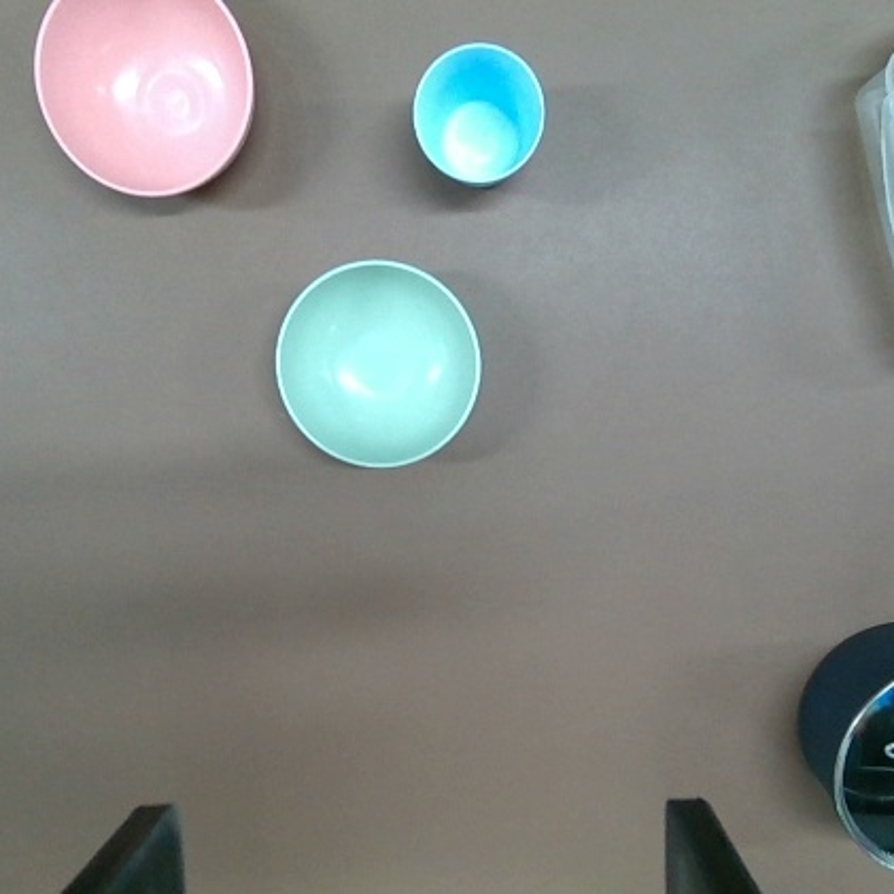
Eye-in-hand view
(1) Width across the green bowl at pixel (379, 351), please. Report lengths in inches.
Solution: 5
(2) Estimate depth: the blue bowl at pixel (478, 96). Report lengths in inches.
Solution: 21
